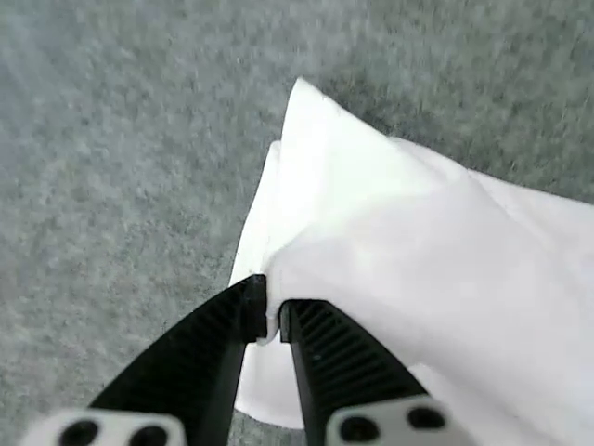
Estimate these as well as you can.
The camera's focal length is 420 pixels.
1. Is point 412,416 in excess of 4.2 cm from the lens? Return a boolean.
True
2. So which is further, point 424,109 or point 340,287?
point 424,109
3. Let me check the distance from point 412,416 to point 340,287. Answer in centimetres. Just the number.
6.7
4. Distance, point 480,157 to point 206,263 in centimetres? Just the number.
12.4
